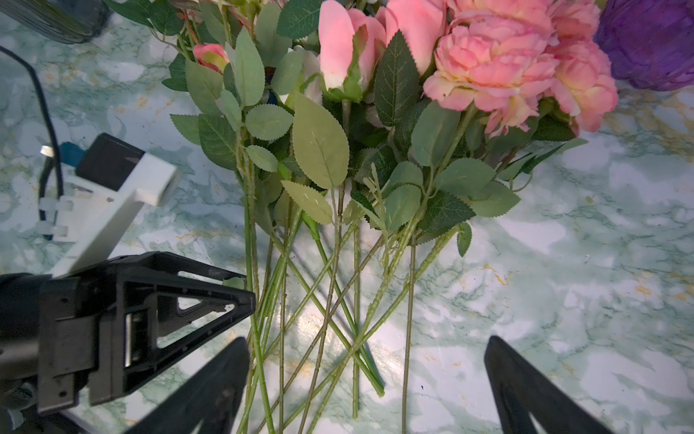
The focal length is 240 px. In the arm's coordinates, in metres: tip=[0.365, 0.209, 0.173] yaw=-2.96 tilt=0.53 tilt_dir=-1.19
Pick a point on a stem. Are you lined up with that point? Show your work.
Stem: at (413, 255)
Where the gripper would land: (378, 273)
Offset right in the picture ≈ 0.033 m
Offset up in the picture ≈ 0.020 m
Picture right, in the arm's axes = (cos(yaw), sin(yaw)) = (cos(-2.96), sin(-2.96)) = (-0.984, -0.181)
Picture up, in the arm's axes = (-sin(yaw), cos(yaw)) = (0.181, -0.984)
Move = offset right × picture right + offset up × picture up = 0.033 × (-0.984, -0.181) + 0.020 × (0.181, -0.984) = (-0.029, -0.026) m
Goal = tip + move = (0.365, 0.209) + (-0.029, -0.026) = (0.336, 0.183) m
Length of the move = √((-0.029)² + (-0.026)²) = 0.039 m
Lined up (within 0.02 m)? 0.039 ≥ 0.02, so no
